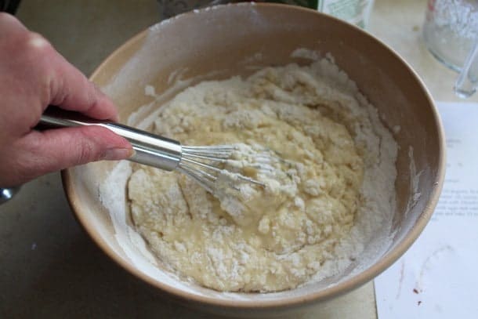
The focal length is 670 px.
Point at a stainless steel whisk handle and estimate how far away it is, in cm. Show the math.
Pixel: (135, 136)
Opposite edges: (45, 113), (181, 157)
Size in pixels = √((181 − 45)² + (157 − 113)²) = 143 px
Actual size ≈ 9.5 cm
Distance from the camera = focal length × actual size ÷ size in pixels = 670 × 9.5 ÷ 143 = 44.5 cm
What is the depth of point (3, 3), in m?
0.622
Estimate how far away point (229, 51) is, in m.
0.546
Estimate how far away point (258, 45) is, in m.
0.544
